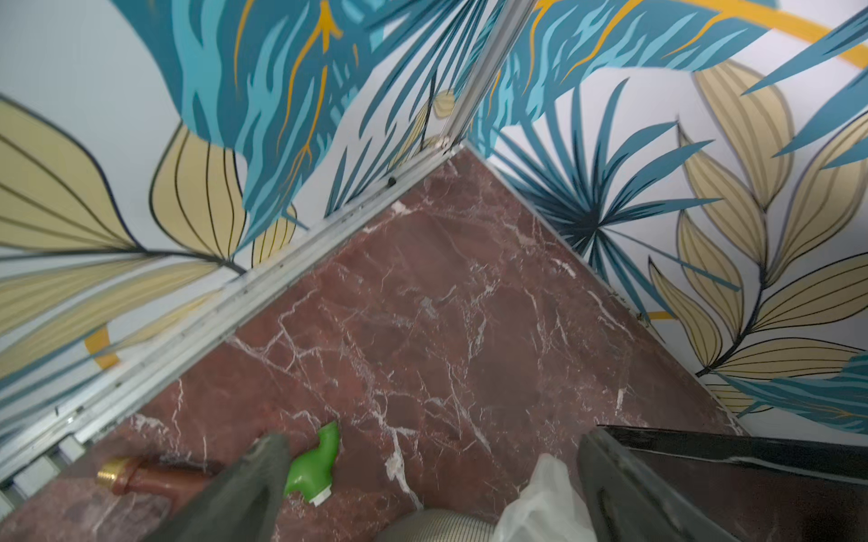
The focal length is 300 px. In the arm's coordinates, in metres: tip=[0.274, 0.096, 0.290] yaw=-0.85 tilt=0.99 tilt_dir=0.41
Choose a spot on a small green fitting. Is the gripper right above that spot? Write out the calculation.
Small green fitting: at (308, 478)
Going straight down, the gripper lands at: (324, 432)
Offset right in the image ~ -0.010 m
Offset up in the image ~ -0.037 m
Image right, in the arm's axes = (cos(yaw), sin(yaw)) = (cos(-0.85), sin(-0.85)) = (0.660, -0.751)
Image up, in the arm's axes = (-sin(yaw), cos(yaw)) = (0.751, 0.660)
Move = offset right * image right + offset up * image up = -0.010 * (0.660, -0.751) + (-0.037) * (0.751, 0.660) = (-0.034, -0.017) m
Goal = tip + move = (0.274, 0.096) + (-0.034, -0.017) = (0.240, 0.079) m
Length of the move = sqrt((-0.034)**2 + (-0.017)**2) = 0.038 m
Lined up (within 0.02 m)? 0.038 >= 0.02, so no
